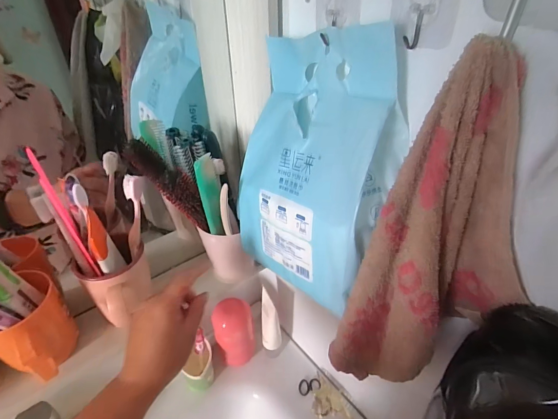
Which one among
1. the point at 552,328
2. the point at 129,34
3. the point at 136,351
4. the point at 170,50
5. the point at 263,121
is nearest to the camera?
the point at 552,328

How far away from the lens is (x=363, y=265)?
0.976 feet

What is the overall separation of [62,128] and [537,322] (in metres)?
1.029

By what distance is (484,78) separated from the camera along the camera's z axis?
21.1 centimetres

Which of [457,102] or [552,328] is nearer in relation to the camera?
[457,102]

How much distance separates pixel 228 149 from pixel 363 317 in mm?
361

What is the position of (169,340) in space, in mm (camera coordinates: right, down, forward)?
(-107, 127, 323)

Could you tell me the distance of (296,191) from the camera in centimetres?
35.0

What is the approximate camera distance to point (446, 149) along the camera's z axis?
22.5 cm

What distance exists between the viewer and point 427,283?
26.2 centimetres

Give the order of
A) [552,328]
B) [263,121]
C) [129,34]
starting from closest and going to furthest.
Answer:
[552,328]
[263,121]
[129,34]

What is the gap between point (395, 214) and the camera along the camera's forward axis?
0.873 ft

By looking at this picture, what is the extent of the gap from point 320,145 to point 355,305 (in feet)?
0.524

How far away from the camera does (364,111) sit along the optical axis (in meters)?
0.298

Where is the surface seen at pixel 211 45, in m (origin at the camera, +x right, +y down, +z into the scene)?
(-0.098, -0.238, 0.483)

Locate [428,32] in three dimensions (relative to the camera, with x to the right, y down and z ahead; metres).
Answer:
(0.119, -0.140, 0.264)

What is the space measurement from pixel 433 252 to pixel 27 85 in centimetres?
98.0

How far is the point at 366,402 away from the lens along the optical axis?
58.4 centimetres

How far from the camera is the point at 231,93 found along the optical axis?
19.18 inches

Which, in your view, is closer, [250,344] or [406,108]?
[406,108]

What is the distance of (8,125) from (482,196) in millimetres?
922

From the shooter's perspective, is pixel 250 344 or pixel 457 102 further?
pixel 250 344

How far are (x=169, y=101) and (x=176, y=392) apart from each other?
57.4 centimetres
